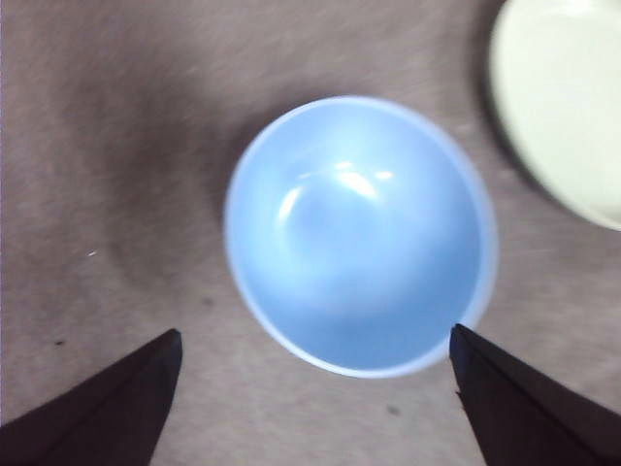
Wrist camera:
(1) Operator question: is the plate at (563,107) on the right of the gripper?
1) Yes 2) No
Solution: 1
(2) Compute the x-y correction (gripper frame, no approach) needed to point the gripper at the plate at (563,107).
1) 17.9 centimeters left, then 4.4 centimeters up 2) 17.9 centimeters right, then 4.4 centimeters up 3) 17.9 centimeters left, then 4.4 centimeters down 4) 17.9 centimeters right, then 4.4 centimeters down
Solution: 2
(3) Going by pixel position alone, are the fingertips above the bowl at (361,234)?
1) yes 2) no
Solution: 2
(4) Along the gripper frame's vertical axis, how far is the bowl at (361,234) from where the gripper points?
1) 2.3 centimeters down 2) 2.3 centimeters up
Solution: 1
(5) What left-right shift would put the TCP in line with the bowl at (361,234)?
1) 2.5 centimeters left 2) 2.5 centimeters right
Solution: 2
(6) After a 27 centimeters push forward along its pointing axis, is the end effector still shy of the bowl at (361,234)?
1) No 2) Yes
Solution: 1
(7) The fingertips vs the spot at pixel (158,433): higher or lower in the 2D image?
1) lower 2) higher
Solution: 2
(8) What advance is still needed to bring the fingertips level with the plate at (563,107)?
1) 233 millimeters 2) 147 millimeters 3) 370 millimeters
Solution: 1
